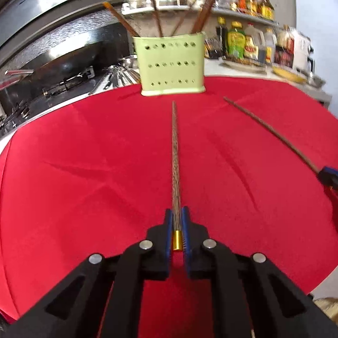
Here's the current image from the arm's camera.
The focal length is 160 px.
**camera-to-dark wok located at (66, 62) minus camera-to-brown chopstick located at (175, 156) in cm?**
18.6cm

**camera-to-spot at pixel (204, 114) minus camera-to-spot at pixel (109, 255) in cm?**
13.1cm

**camera-to-pale green perforated holder located at (172, 64) minus camera-to-spot at pixel (48, 156) in cm?**
5.8cm

**camera-to-spot at pixel (82, 119) minus camera-to-spot at pixel (126, 170) in cm?**
10.6cm

**camera-to-spot at pixel (50, 106) minus camera-to-spot at pixel (122, 122) in cm?**
14.9cm

**Using depth, how far is the dark wok located at (66, 62) from the brown chopstick located at (175, 156) in cm?**
52.4cm

**How far from the pale green perforated holder located at (172, 64) is the spot at pixel (82, 119) in cm?**
21.2cm

